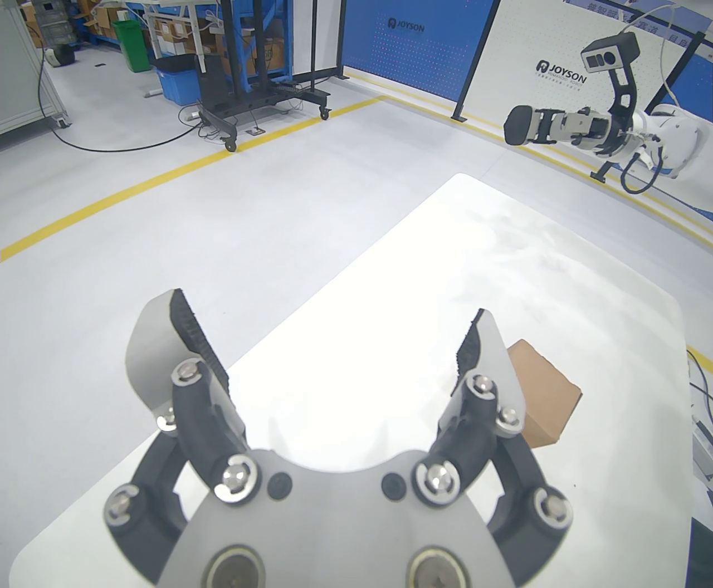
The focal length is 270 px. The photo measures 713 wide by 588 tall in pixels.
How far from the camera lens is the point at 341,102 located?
102.83 inches

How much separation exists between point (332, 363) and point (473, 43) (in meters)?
3.265

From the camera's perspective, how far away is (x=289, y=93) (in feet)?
6.926

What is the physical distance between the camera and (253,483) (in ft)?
0.181

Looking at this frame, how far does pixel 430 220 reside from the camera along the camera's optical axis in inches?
21.63

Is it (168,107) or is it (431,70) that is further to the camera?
(431,70)

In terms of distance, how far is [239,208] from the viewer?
146.2cm

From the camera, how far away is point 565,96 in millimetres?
2054

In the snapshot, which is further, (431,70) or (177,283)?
(431,70)

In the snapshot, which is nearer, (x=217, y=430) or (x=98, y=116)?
(x=217, y=430)

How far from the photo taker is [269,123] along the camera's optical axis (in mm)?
2135

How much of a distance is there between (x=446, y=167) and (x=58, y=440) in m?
2.535

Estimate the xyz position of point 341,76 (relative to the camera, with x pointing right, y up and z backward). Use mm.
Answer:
(14, 2703, -3136)

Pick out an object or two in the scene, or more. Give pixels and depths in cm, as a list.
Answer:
- carton (543, 392): 26.7 cm
- table (502, 266): 50.0 cm

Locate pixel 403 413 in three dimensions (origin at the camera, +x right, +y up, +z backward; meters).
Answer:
(0.074, -0.137, -0.314)

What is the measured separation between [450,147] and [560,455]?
8.304 feet

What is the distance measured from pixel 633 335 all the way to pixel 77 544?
2.682 ft

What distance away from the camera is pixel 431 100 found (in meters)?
2.746
